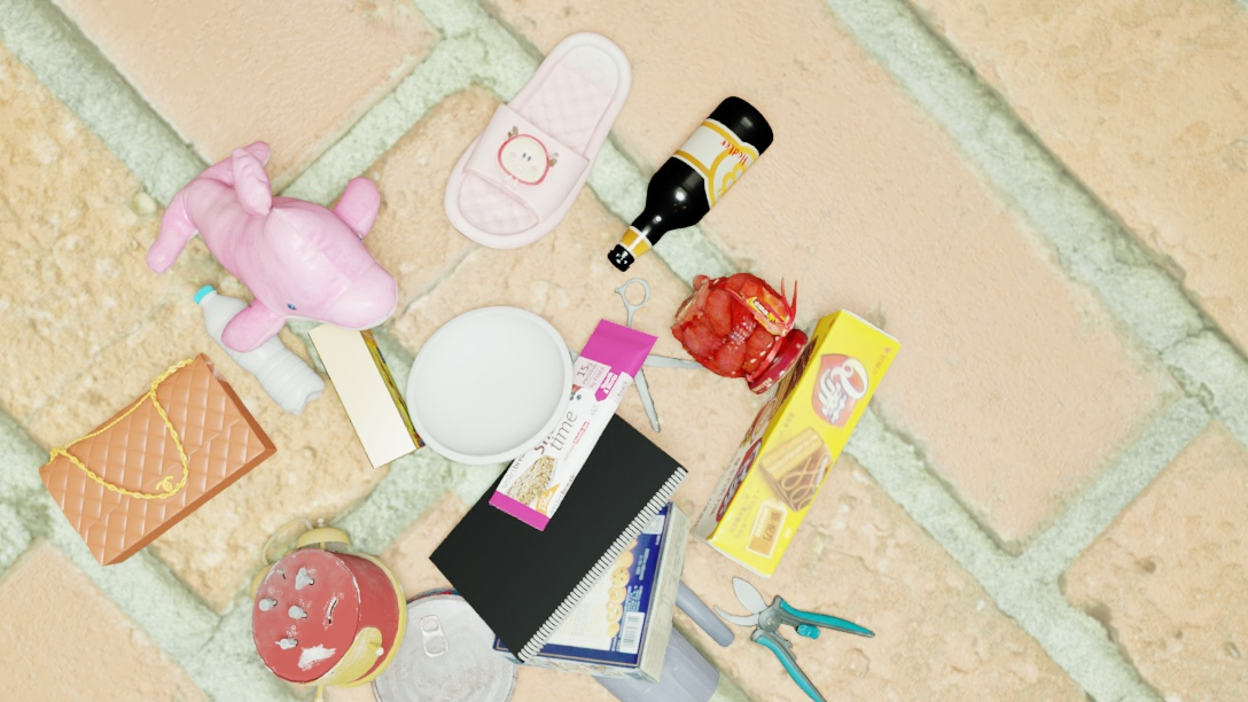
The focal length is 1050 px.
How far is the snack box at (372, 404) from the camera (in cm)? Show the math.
Endpoints: (328, 324), (395, 460)
Physical span ≈ 13.2 cm
Span in pixels = √((395 − 328)² + (460 − 324)²) = 152 px
Depth = focal length × physical span / span in pixels = 1050 × 13.2 / 152 = 91.2 cm
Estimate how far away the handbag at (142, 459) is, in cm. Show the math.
Endpoints: (67, 520), (238, 396)
Physical span ≈ 18.5 cm
Span in pixels = √((238 − 67)² + (520 − 396)²) = 211 px
Depth = focal length × physical span / span in pixels = 1050 × 18.5 / 211 = 92.1 cm
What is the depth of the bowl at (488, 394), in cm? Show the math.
Endpoints: (406, 385), (571, 385)
Physical span ≈ 14.5 cm
Span in pixels = 571 − 406 = 165 px
Depth = focal length × physical span / span in pixels = 1050 × 14.5 / 165 = 92.3 cm
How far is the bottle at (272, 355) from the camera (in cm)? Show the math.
Endpoints: (198, 290), (310, 401)
Physical span ≈ 14.0 cm
Span in pixels = √((310 − 198)² + (401 − 290)²) = 158 px
Depth = focal length × physical span / span in pixels = 1050 × 14.0 / 158 = 93.0 cm
